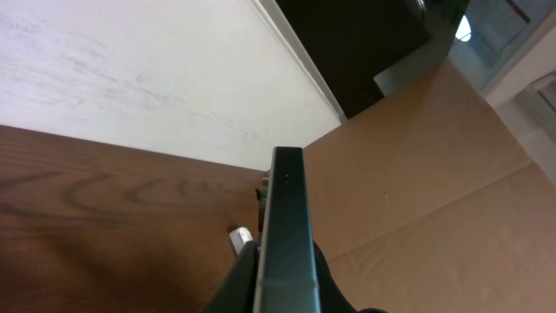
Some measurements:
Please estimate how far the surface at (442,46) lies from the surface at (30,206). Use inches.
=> Around 43 in.
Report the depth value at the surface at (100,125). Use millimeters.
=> The surface at (100,125) sits about 458 mm away.
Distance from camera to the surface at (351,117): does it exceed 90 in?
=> no
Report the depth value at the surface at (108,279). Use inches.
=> Close to 15 in.
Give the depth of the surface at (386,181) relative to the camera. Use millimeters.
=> Approximately 948 mm.
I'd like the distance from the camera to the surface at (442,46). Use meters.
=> Close to 0.91 m.
